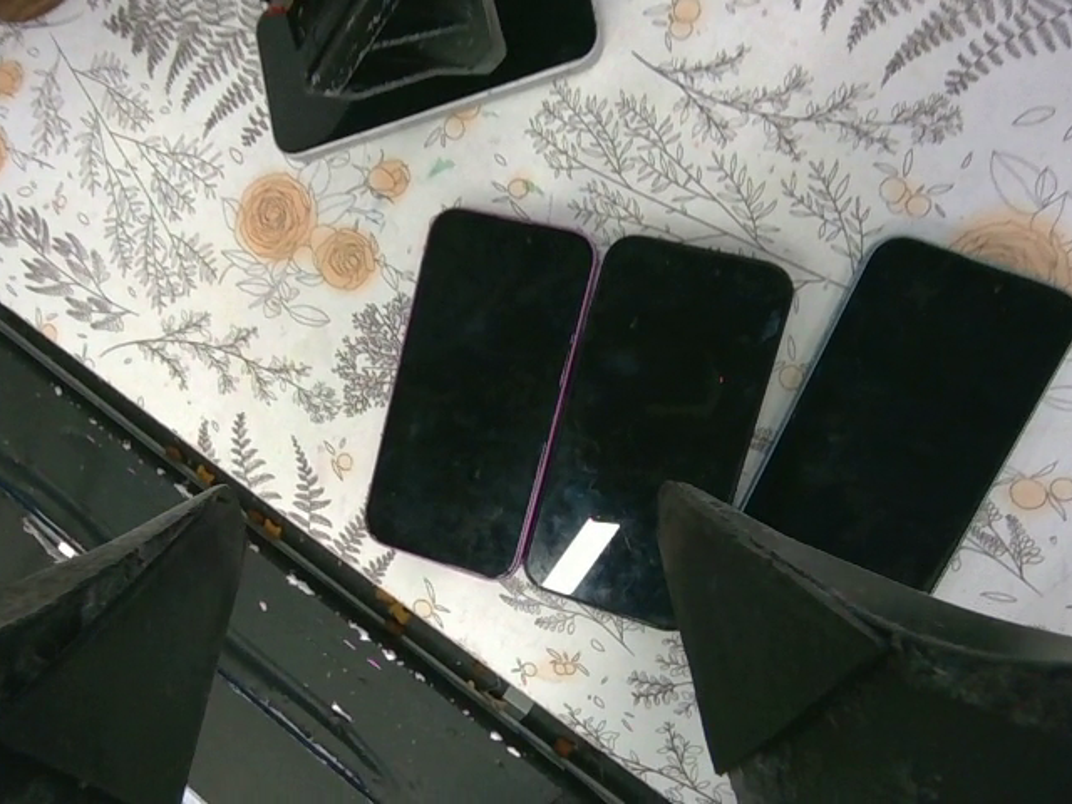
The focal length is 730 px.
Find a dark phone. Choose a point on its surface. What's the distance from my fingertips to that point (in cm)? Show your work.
Where the fingertips would meet: pixel (450, 499), depth ≈ 14.9 cm
Dark phone: pixel (685, 317), depth ≈ 27.7 cm
Forward = object depth - fingertip depth = 27.7 - 14.9 = 12.8 cm
Right of the fingertips ≈ 8.9 cm
Down from the fingertips ≈ -5.4 cm
Distance = √(forward² + right² + down²) = √(12.8² + 8.9² + (-5.4)²) = 16.5 cm
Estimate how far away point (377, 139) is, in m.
0.318
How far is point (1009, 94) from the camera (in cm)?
25.5
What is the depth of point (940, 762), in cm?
6.3
